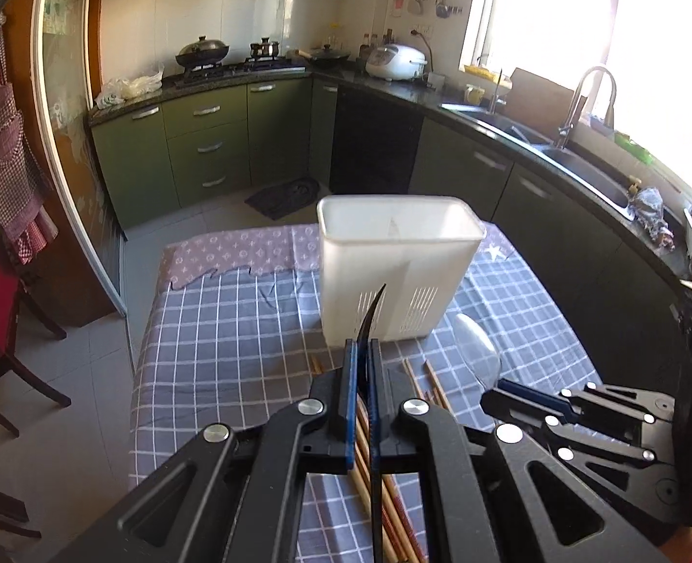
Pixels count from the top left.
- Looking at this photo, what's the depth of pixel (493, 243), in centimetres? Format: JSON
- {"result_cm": 50.4}
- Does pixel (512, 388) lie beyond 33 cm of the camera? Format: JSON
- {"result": false}
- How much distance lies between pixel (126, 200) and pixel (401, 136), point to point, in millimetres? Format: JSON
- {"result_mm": 1483}
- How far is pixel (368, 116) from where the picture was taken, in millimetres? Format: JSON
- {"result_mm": 1221}
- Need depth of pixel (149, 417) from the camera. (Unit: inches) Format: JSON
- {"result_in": 9.7}
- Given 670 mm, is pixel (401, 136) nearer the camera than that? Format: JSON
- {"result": false}
